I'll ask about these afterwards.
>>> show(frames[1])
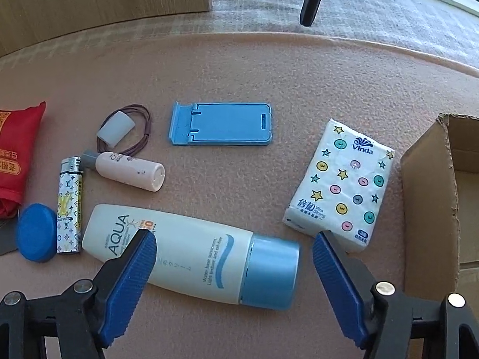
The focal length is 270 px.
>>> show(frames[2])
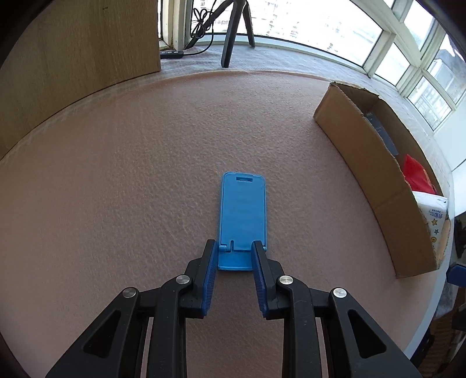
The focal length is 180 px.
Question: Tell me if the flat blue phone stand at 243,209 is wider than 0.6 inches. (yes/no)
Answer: yes

